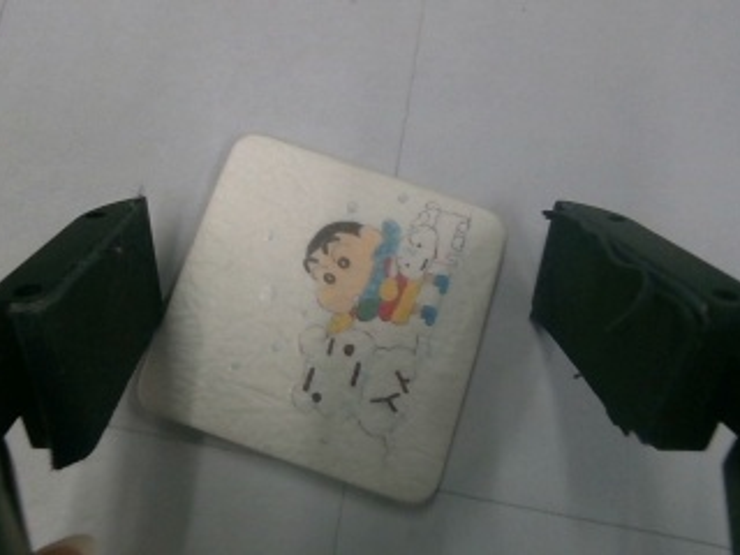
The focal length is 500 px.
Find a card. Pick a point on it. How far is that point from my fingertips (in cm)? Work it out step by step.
Where the fingertips would meet: pixel (336, 256), depth ≈ 10.8 cm
Card: pixel (313, 352), depth ≈ 10.0 cm
Ahead = object depth - fingertip depth = 10.0 - 10.8 = -0.8 cm
Right of the fingertips ≈ -0.5 cm
Down from the fingertips ≈ 1.9 cm
Total distance = sqrt(ahead^2 + right^2 + down^2) = sqrt((-0.8)^2 + (-0.5)^2 + 1.9^2) = 2.1 cm
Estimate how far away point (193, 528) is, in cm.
9.5
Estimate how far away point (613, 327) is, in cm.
7.2
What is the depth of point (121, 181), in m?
0.106
